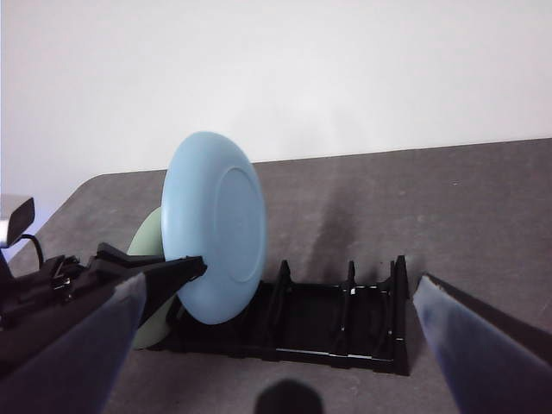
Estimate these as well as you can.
The distance separating the blue plate near (x=216, y=226) from the fingertips is 263 mm.
To be in line with the rack near (x=345, y=331), the fingertips should slide 76 mm right.
The along-axis distance from the fingertips to the rack near (x=345, y=331) works out to 269 mm.
In the wrist camera image, the vertical offset of the rack near (x=345, y=331) from the gripper's pointing line is 240 mm down.
